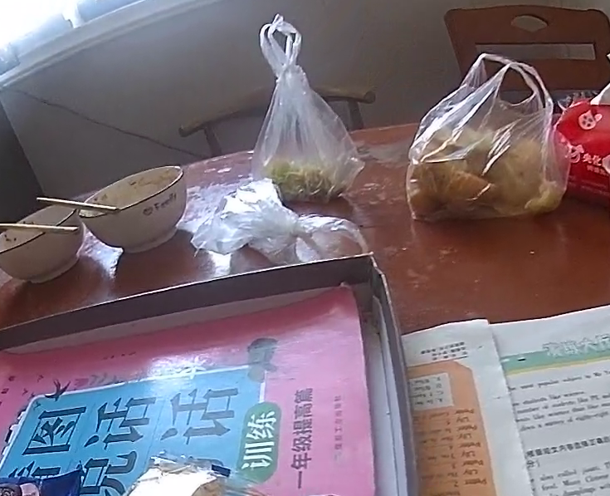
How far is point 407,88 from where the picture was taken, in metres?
1.279 m
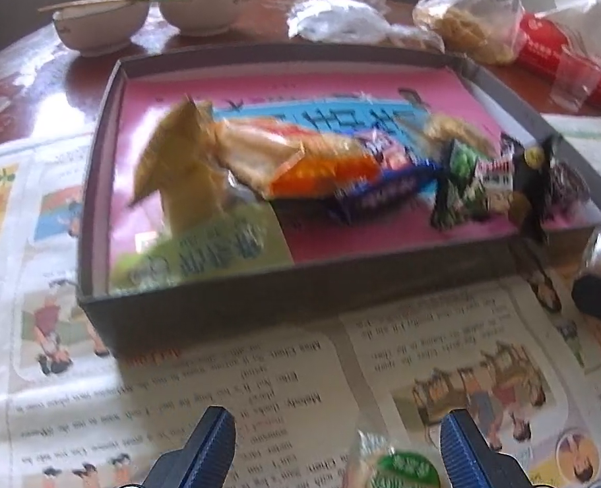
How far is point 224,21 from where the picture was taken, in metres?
0.408 m
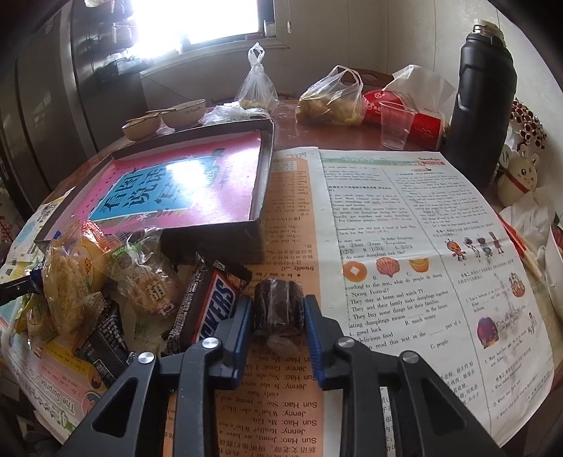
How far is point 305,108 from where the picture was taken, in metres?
0.357 m
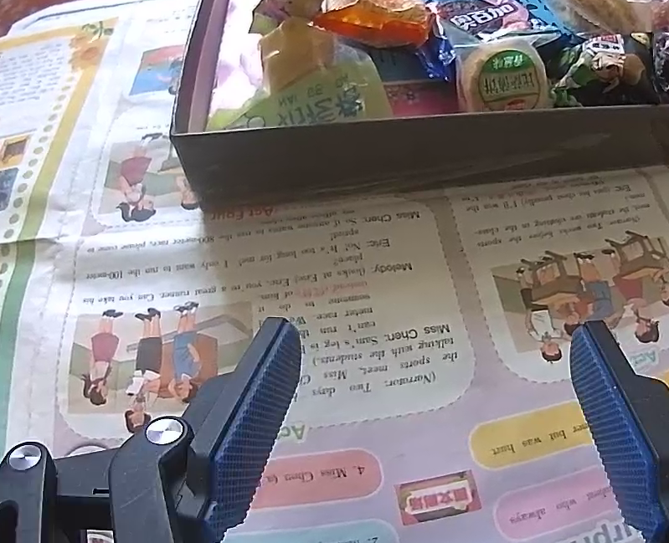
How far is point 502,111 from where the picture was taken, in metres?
0.164 m
